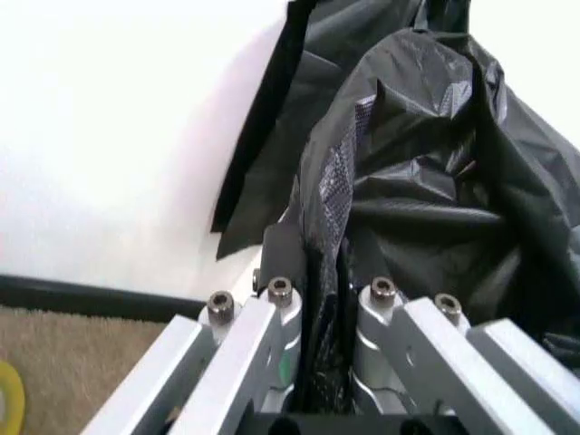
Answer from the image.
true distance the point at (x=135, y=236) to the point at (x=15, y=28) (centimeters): 21.4
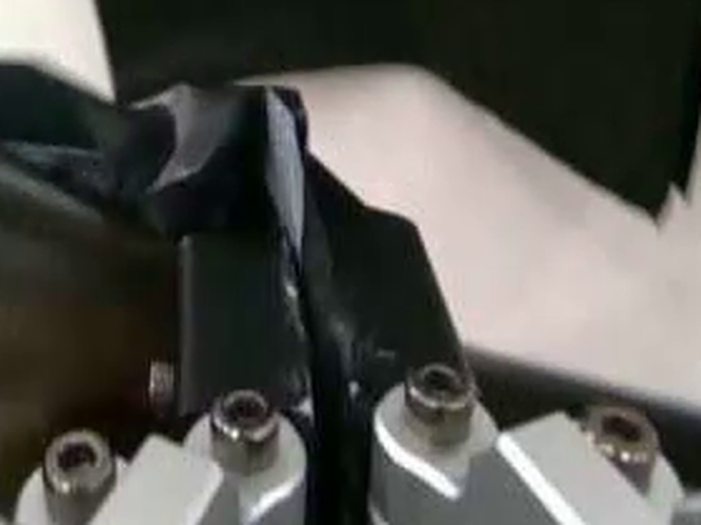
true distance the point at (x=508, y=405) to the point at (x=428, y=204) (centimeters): 12.2
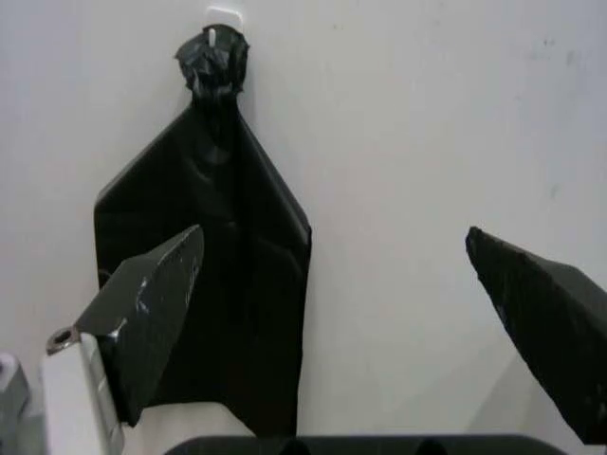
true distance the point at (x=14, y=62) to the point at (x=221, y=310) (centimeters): 38.8
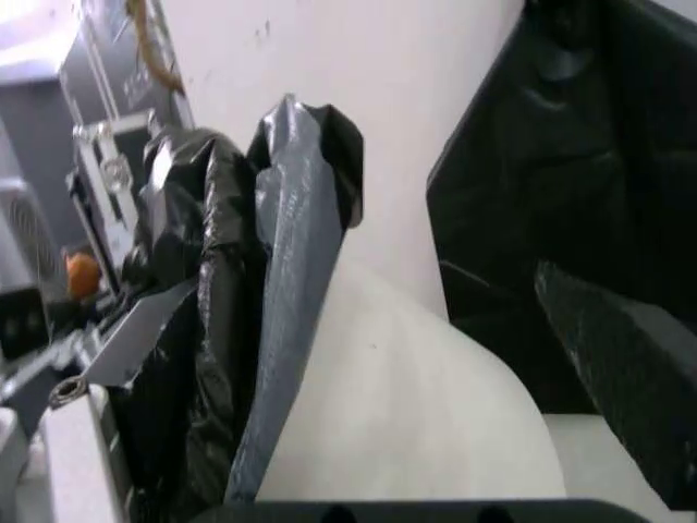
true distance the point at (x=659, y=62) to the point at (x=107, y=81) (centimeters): 228.7
